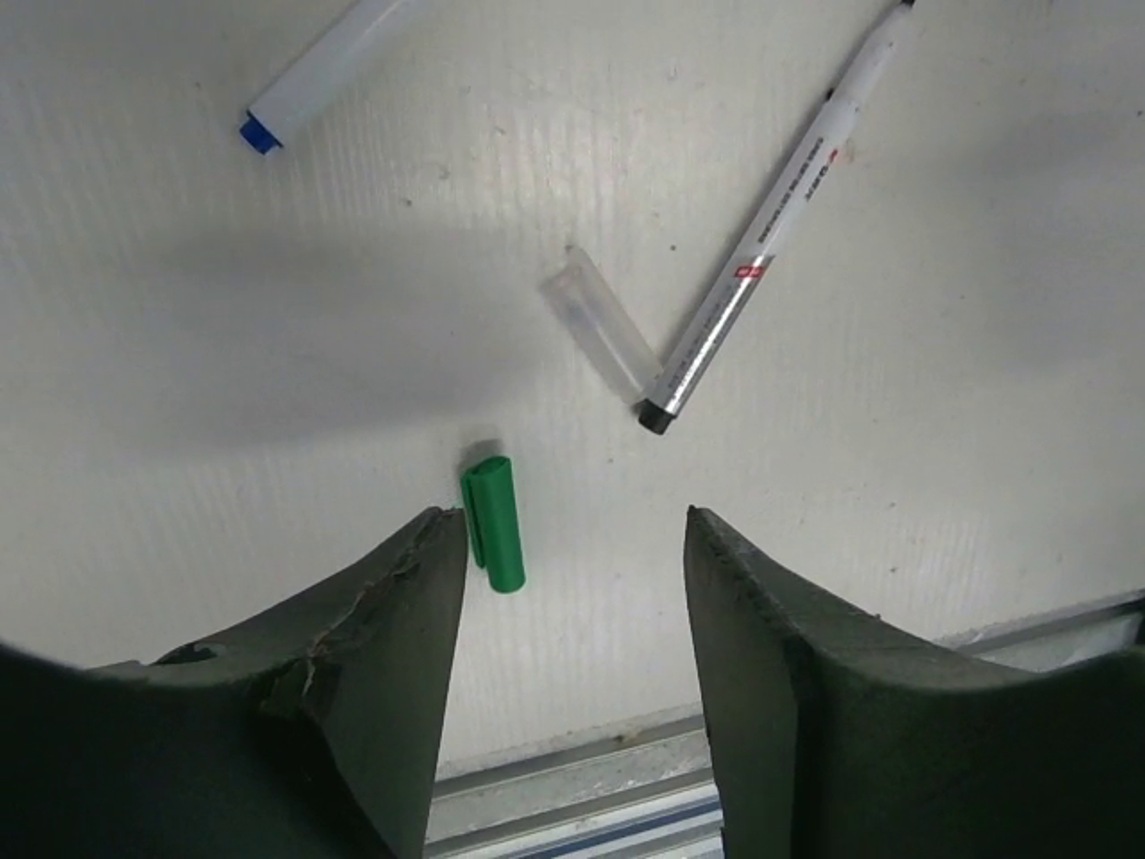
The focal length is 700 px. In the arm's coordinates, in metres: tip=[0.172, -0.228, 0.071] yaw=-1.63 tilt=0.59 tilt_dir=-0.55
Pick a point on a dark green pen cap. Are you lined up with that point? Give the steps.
Dark green pen cap: pixel (487, 484)
Spot straight below the gripper: (515, 431)
Error right in the picture ~ -0.010 m
Error up in the picture ~ -0.011 m
Picture right, in the arm's axes = (cos(yaw), sin(yaw)) = (cos(-1.63), sin(-1.63)) = (-0.059, -0.998)
Picture up, in the arm's axes = (-sin(yaw), cos(yaw)) = (0.998, -0.059)
Move = error right * picture right + error up * picture up = -0.010 * (-0.059, -0.998) + (-0.011) * (0.998, -0.059) = (-0.010, 0.011) m
New position = tip + move = (0.172, -0.228) + (-0.010, 0.011) = (0.162, -0.217) m
Distance to move = sqrt((-0.010)**2 + 0.011**2) = 0.015 m
Lined up (within 0.02 m)? 0.015 < 0.02, so yes
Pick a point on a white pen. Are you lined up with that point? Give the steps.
White pen: pixel (832, 126)
Spot straight below the gripper: (515, 431)
Error right in the picture ~ 0.084 m
Error up in the picture ~ 0.081 m
Picture right, in the arm's axes = (cos(yaw), sin(yaw)) = (cos(-1.63), sin(-1.63)) = (-0.059, -0.998)
Picture up, in the arm's axes = (-sin(yaw), cos(yaw)) = (0.998, -0.059)
Move = error right * picture right + error up * picture up = 0.084 * (-0.059, -0.998) + 0.081 * (0.998, -0.059) = (0.076, -0.089) m
New position = tip + move = (0.172, -0.228) + (0.076, -0.089) = (0.248, -0.317) m
Distance to move = sqrt(0.076**2 + (-0.089)**2) = 0.117 m
Lined up (within 0.02 m)? 0.117 >= 0.02, so no
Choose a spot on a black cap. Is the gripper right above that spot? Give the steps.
Black cap: pixel (653, 419)
Spot straight below the gripper: (515, 431)
Error right in the picture ~ 0.038 m
Error up in the picture ~ 0.003 m
Picture right, in the arm's axes = (cos(yaw), sin(yaw)) = (cos(-1.63), sin(-1.63)) = (-0.059, -0.998)
Picture up, in the arm's axes = (-sin(yaw), cos(yaw)) = (0.998, -0.059)
Move = error right * picture right + error up * picture up = 0.038 * (-0.059, -0.998) + 0.003 * (0.998, -0.059) = (0.001, -0.038) m
New position = tip + move = (0.172, -0.228) + (0.001, -0.038) = (0.173, -0.266) m
Distance to move = sqrt(0.001**2 + (-0.038)**2) = 0.038 m
Lined up (within 0.02 m)? 0.038 >= 0.02, so no
